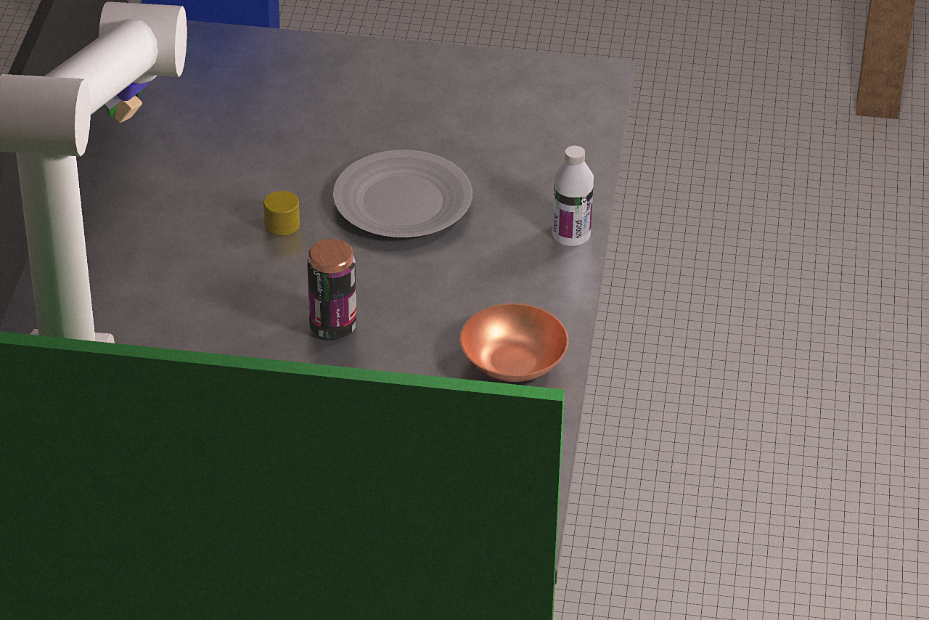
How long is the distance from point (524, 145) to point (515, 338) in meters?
0.473

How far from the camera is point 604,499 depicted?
4.816m

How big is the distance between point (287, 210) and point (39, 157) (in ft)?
2.678

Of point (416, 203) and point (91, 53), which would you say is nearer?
point (91, 53)

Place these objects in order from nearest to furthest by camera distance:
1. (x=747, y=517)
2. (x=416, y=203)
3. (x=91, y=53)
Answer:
(x=91, y=53), (x=416, y=203), (x=747, y=517)

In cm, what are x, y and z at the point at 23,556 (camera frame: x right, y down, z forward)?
(-57.1, 31.9, 344.6)

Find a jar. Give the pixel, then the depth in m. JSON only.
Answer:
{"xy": [332, 289], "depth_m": 3.859}

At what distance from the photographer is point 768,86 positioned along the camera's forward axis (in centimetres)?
576.3

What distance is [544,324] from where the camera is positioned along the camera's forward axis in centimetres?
391.7

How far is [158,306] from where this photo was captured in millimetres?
3982

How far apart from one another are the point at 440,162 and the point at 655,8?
6.133 feet

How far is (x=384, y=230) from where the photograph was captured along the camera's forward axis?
13.448 feet

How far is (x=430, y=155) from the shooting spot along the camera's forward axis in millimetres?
4233

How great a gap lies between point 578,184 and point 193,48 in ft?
2.669

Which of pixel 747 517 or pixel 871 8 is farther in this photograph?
pixel 871 8

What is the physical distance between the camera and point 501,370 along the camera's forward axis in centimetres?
387.8

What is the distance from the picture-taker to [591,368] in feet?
16.661

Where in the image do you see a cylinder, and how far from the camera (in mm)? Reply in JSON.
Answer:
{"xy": [281, 213], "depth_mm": 4078}

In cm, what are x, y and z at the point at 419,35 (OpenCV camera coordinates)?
(-9.9, -60.8, 588.9)
